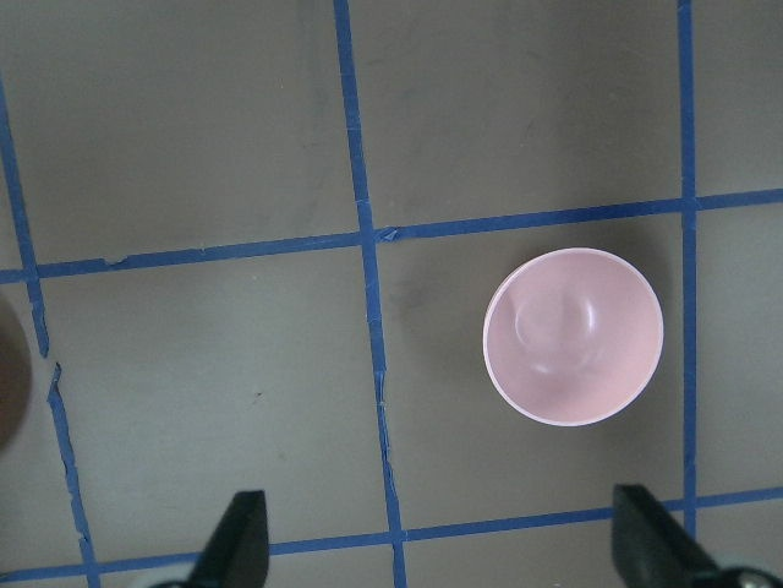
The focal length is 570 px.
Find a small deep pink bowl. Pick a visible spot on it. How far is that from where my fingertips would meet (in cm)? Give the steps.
Where the fingertips would meet: pixel (436, 500), depth ≈ 16.0 cm
Small deep pink bowl: pixel (575, 321), depth ≈ 42.4 cm
Ahead = object depth - fingertip depth = 42.4 - 16.0 = 26.4 cm
Right of the fingertips ≈ 12.4 cm
Down from the fingertips ≈ -3.9 cm
Straight-line distance = √(ahead² + right² + down²) = √(26.4² + 12.4² + (-3.9)²) = 29.4 cm
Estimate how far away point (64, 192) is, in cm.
39.7
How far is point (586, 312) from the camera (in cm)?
42.2
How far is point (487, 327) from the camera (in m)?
0.390
